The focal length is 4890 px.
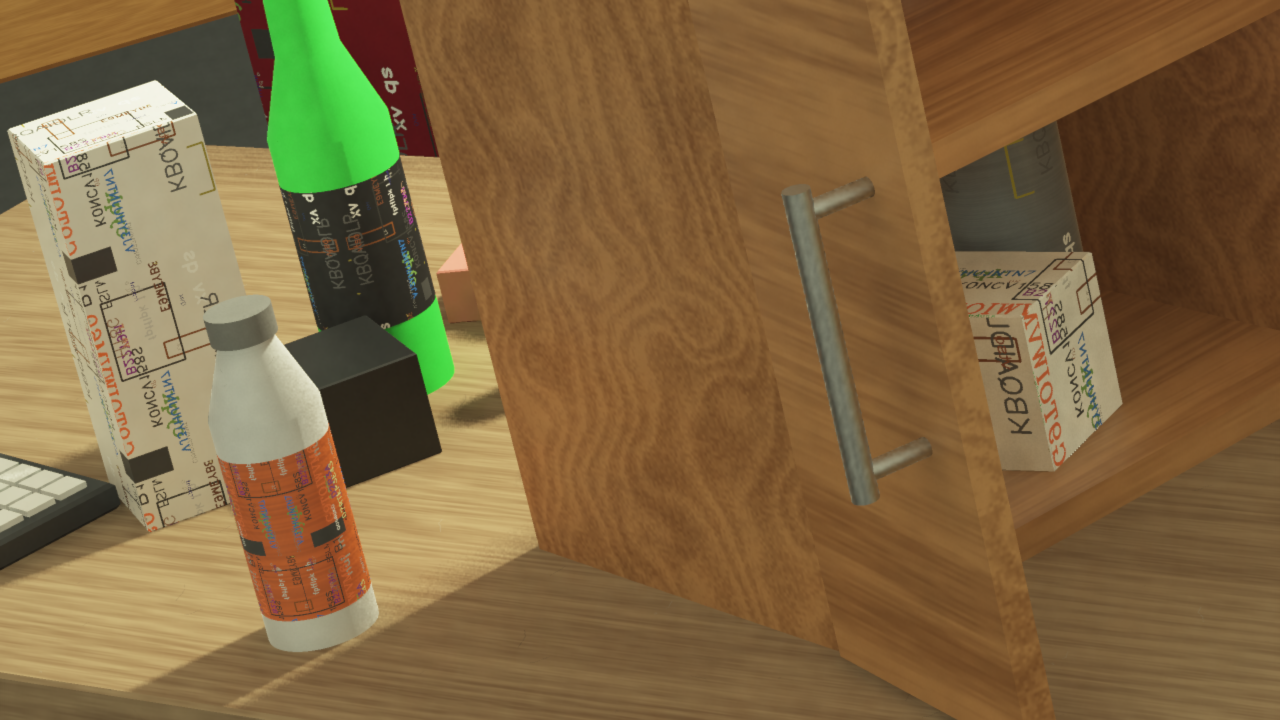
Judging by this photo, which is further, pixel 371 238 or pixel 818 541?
pixel 371 238

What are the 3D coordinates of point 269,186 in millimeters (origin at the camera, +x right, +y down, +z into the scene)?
(-207, -97, 2731)

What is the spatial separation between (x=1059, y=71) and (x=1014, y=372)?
5.32 inches

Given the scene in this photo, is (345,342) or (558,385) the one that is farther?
(345,342)

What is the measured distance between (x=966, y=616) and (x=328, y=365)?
0.509 metres

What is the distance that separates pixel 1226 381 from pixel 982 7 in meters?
0.195

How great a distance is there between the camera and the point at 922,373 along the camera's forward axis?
1.836 metres

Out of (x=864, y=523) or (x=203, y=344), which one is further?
(x=203, y=344)

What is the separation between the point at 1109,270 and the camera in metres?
2.260

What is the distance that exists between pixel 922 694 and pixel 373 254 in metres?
0.508

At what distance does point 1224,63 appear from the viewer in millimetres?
2134

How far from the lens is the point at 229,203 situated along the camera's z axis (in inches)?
107.05

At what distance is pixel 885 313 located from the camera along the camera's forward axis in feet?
6.051

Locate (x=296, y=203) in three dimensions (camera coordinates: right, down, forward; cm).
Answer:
(-16.5, -7.5, 234.9)

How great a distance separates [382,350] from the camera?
2.302 metres

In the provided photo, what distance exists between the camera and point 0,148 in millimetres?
6000

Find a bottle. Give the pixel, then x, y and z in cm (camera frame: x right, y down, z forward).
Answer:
(284, 484), at (-15.3, 5.4, 210.2)

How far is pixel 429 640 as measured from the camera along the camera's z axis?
2113 millimetres
